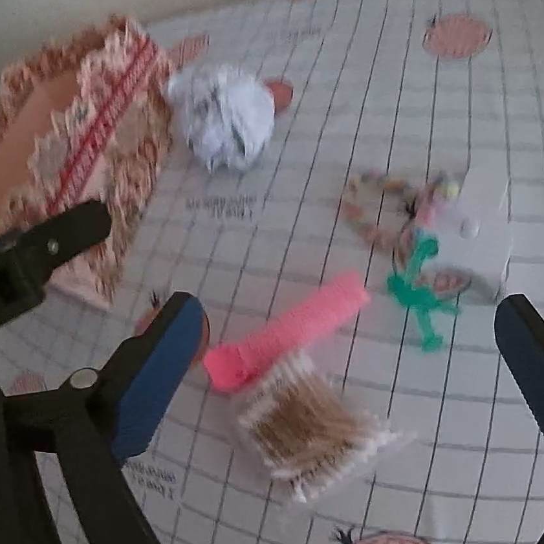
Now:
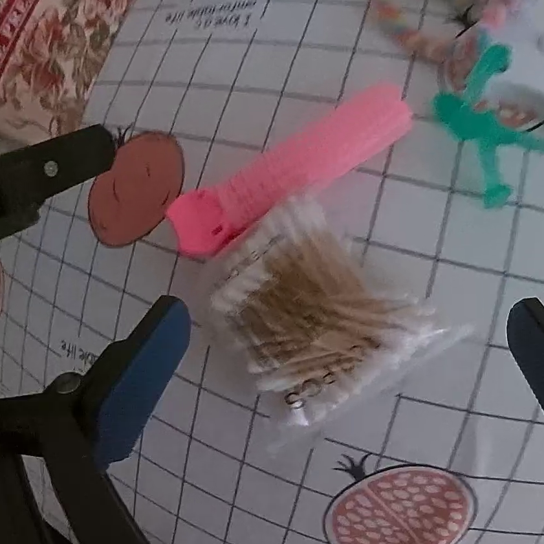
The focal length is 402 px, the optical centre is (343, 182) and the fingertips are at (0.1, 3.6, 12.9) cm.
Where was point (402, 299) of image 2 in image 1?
[367, 416]
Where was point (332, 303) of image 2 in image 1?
[320, 421]
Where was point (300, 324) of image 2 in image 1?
[298, 435]
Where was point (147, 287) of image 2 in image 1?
[183, 413]
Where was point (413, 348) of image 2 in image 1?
[376, 447]
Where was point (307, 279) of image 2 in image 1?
[302, 405]
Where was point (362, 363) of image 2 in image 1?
[341, 458]
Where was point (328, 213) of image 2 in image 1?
[315, 362]
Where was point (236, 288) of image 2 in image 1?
[254, 411]
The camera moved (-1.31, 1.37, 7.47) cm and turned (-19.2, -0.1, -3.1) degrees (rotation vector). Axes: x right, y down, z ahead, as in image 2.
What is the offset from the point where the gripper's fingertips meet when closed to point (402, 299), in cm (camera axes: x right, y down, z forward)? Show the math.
Same point in image 1: (367, 416)
Lens distortion: significant, but it mostly cancels in the depth
Without the rotation = (367, 416) rotated by (19.2, 0.1, 3.1) degrees = (357, 261)
Parallax in x = 357 − 402 = -45 px
Pixels from centre = 357 − 343 = 14 px
Depth = (focal length × move right − pixels from centre × move ahead) / parallax = (402 × (-1.31) − 14 × 7.47) / (-45) = (-526.62 − 104.58) / (-45) = -631.2 / (-45) = 14.0 cm
Right of the camera = (x − centre x) × depth / focal length = (402 − 343) × 14.0 / 402 = 2.1 cm
Down from the camera = (y − centre y) × depth / focal length = (299 − 182) × 14.0 / 402 = 4.1 cm
From the fingertips = (right, down, depth) − fingertips = (2.1, 4.1, 14.0) − (0.1, 3.6, 12.9) = (2.0, 0.5, 1.1) cm
If I closed now, would that point be between the fingertips? maybe
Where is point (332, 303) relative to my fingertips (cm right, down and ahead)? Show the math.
Same point in image 1: (320, 421)
Lens distortion: too large to triangulate
Depth by eye ≈ 12.7 cm
Right of the camera ≈ -0.4 cm
Down from the camera ≈ 4.0 cm
From the fingertips = (right, down, depth) − fingertips = (-0.4, 4.0, 12.7) − (0.1, 3.6, 12.9) = (-0.5, 0.4, -0.2) cm
If I closed now, would that point be between the fingertips? yes
